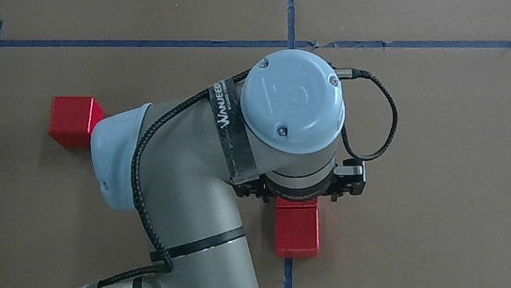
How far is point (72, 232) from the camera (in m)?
0.802
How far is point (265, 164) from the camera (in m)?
0.508
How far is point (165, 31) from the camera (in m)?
0.901
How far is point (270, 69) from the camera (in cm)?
48.4
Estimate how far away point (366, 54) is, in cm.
89.5
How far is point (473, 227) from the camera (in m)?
0.815
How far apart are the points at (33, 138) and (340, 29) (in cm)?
42.9
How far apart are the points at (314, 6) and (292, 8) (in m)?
0.031
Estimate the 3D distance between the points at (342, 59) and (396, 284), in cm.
30.4
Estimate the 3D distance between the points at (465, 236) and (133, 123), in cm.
47.3
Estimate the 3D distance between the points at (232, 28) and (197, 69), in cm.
7.5
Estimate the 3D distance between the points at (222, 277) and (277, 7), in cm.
51.4
